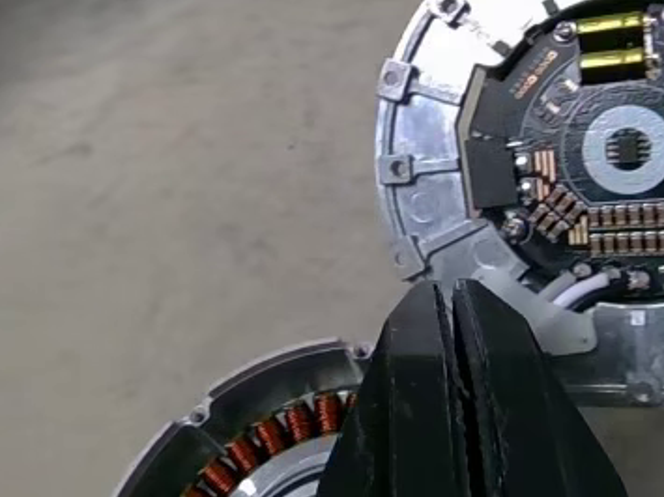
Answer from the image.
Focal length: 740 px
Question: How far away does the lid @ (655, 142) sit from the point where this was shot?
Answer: 4.9 in from the camera.

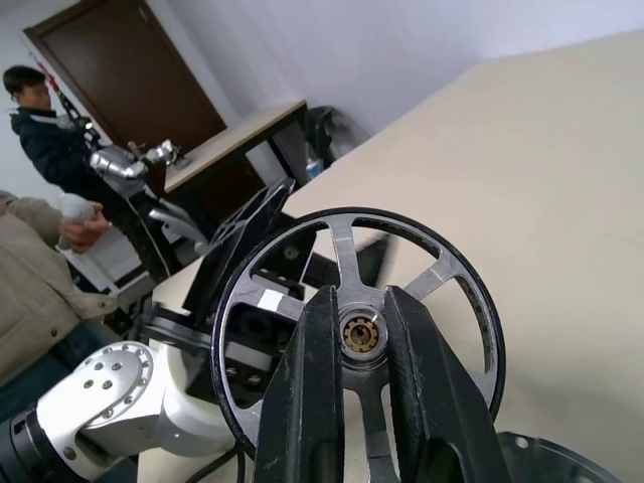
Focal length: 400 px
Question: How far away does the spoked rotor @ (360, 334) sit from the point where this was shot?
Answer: 3.6 in from the camera.

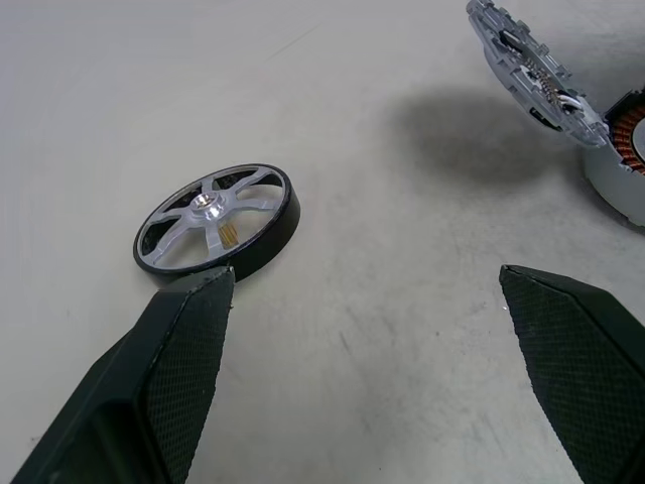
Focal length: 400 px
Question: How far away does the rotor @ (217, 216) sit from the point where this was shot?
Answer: 7.7 in from the camera.

